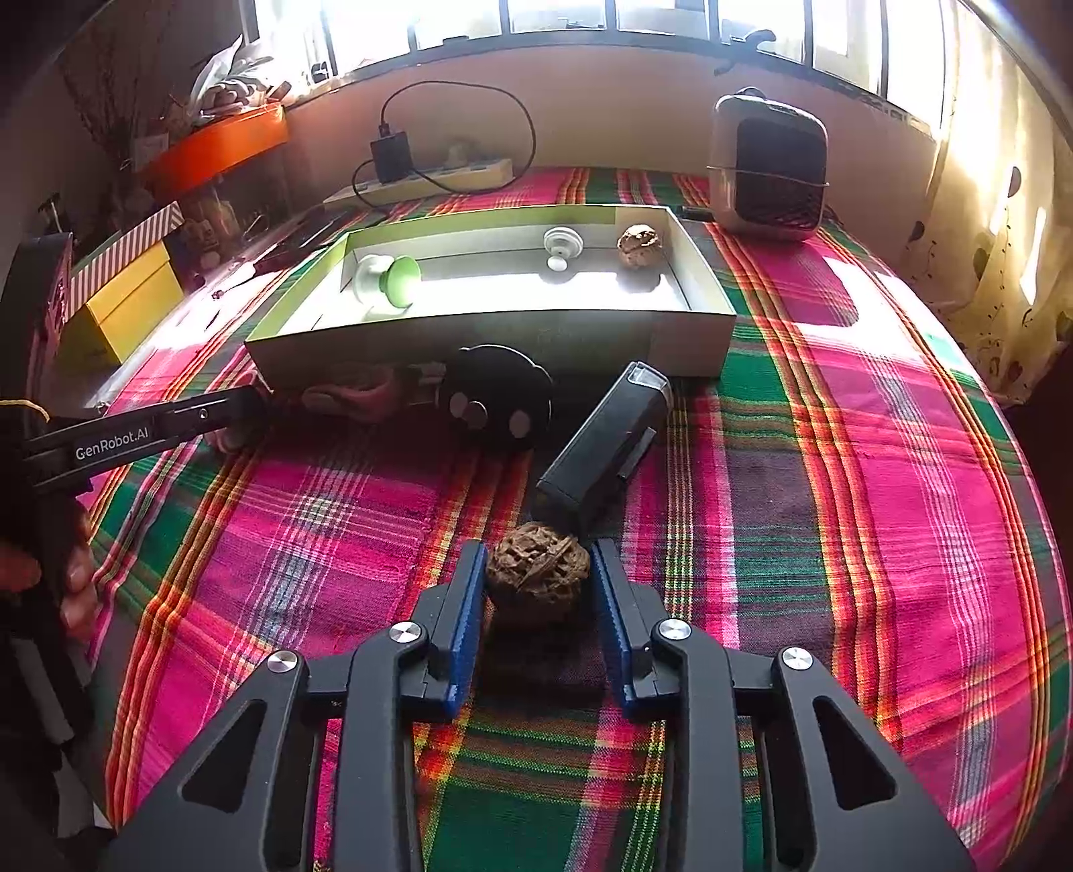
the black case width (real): 2 cm.
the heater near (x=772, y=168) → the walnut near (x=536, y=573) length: 36 cm.
